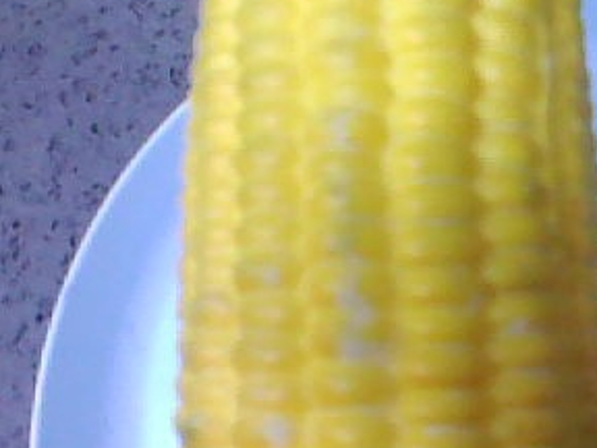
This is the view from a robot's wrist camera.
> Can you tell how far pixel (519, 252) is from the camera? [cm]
It's roughly 8.5 centimetres from the lens.
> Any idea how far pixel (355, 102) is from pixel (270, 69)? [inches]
That's roughly 0.3 inches.
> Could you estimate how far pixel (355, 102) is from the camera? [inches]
I'd estimate 3.4 inches.
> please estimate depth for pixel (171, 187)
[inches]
Looks like 8.7 inches.
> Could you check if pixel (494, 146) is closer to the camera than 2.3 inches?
no
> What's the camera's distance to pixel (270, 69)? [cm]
Roughly 9.0 centimetres.
